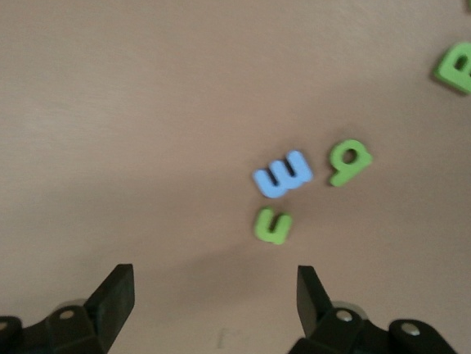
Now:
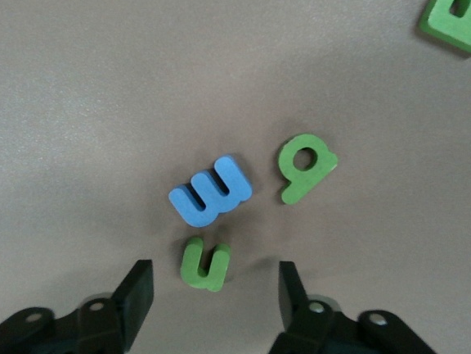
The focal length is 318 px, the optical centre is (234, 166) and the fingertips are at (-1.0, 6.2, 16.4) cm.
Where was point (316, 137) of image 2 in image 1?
[357, 142]
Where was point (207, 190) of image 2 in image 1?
[280, 172]
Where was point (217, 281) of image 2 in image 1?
[281, 237]
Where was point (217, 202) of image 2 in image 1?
[287, 182]
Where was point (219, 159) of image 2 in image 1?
[290, 152]
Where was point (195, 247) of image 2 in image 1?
[267, 211]
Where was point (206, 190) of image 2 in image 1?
[279, 172]
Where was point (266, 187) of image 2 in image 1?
[322, 173]
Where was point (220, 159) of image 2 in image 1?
[291, 152]
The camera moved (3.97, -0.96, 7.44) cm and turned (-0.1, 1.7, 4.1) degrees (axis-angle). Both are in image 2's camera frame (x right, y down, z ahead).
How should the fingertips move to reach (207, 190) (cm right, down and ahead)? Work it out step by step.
Match in image 1: (280, 172)
Lens distortion: small
Without the rotation = (280, 172) rotated by (0.1, -1.7, -4.1) degrees = (271, 168)
Parallax in x = 271 − 207 = 64 px
Pixels from centre = 271 − 234 = 37 px
Depth = (focal length × move right − pixels from centre × move ahead) / parallax = (318 × 3.97 − 37 × 7.44) / 64 = (1262.46 − 275.28) / 64 = 987.18 / 64 = 15.4 cm
Right of the camera = (x − centre x) × depth / focal length = (207 − 234) × 15.4 / 318 = -1.3 cm
Down from the camera = (y − centre y) × depth / focal length = (190 − 166) × 15.4 / 318 = 1.2 cm
From the fingertips = (right, down, depth) − fingertips = (-1.3, 1.2, 15.4) − (-1.0, 6.2, 16.4) = (-0.3, -5.0, -1.0) cm
Would the fingertips close on that exact spot? no
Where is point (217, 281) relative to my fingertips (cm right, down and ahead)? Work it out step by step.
Match in image 1: (281, 237)
Lens distortion: small
Without the rotation = (281, 237) rotated by (0.1, -1.7, -4.1) degrees = (276, 233)
Parallax in x = 276 − 217 = 59 px
Pixels from centre = 276 − 234 = 42 px
Depth = (focal length × move right − pixels from centre × move ahead) / parallax = (318 × 3.97 − 42 × 7.44) / 59 = (1262.46 − 312.48) / 59 = 949.98 / 59 = 16.1 cm
Right of the camera = (x − centre x) × depth / focal length = (217 − 234) × 16.1 / 318 = -0.9 cm
Down from the camera = (y − centre y) × depth / focal length = (281 − 166) × 16.1 / 318 = 5.8 cm
From the fingertips = (right, down, depth) − fingertips = (-0.9, 5.8, 16.1) − (-1.0, 6.2, 16.4) = (0.1, -0.4, -0.3) cm
Would the fingertips close on that exact spot? yes
